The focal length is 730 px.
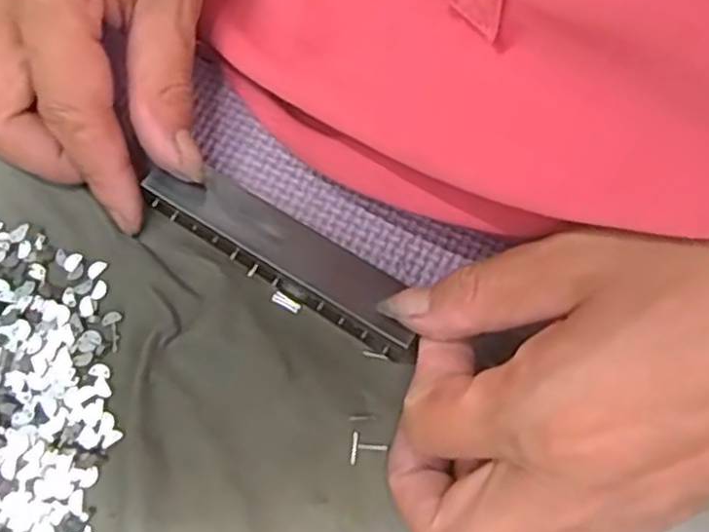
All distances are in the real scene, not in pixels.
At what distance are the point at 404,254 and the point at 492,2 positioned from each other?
0.093 m

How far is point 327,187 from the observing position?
251mm

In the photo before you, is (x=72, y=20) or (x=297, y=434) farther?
(x=297, y=434)

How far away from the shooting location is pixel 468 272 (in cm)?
20.0

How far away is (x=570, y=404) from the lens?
162 mm

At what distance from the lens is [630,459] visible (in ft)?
0.547

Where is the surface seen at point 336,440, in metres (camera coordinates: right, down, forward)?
(-0.006, 0.052, 0.218)

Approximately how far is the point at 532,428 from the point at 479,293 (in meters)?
0.042

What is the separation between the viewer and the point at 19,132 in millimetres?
210

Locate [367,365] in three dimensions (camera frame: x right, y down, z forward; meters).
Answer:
(0.004, 0.031, 0.229)

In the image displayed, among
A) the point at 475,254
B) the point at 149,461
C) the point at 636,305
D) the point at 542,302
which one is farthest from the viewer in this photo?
the point at 475,254

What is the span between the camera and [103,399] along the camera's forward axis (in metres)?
0.215

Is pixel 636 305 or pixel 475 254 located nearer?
pixel 636 305

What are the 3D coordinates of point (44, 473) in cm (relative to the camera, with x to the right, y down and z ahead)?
(-8.9, 6.0, 20.4)

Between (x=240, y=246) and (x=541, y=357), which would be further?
(x=240, y=246)

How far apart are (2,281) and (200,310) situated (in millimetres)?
63

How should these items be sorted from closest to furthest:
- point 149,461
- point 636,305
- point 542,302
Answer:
point 636,305, point 542,302, point 149,461

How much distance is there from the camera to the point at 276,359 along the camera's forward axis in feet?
0.735

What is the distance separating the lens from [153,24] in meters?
0.216

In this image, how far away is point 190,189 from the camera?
226mm

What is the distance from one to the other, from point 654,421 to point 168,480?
0.425 ft

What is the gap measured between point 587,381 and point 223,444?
0.107 m

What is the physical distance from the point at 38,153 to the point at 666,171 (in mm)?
173
